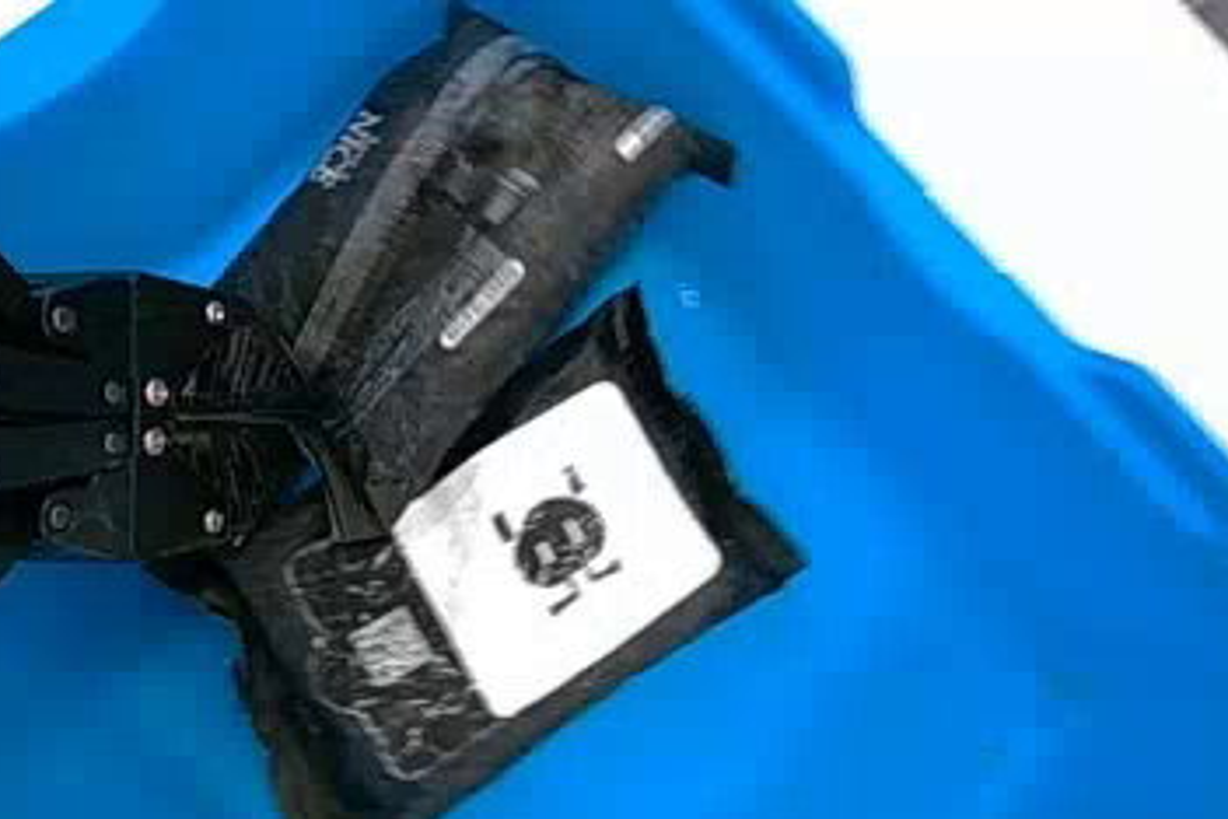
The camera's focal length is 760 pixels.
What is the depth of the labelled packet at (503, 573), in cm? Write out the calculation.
Actual size ≈ 13.6 cm
Endpoints: (263, 730), (711, 438)
Size in pixels = √((711 - 263)² + (730 - 438)²) = 535 px
Depth = focal length × actual size / size in pixels = 760 × 13.6 / 535 = 19.3 cm
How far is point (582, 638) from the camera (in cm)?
19.3
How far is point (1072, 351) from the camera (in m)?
0.164
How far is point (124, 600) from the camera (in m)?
0.192
